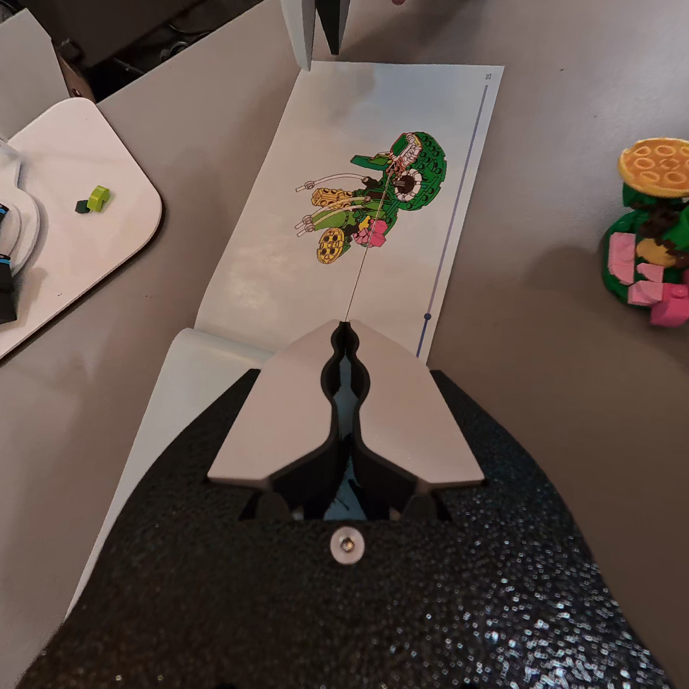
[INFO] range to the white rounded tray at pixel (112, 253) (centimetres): 18.0
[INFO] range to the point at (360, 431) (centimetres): 7.4
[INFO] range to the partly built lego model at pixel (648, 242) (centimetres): 12.0
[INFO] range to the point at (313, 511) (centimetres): 12.5
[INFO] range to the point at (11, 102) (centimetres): 24.2
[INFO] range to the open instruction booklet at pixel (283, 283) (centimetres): 16.0
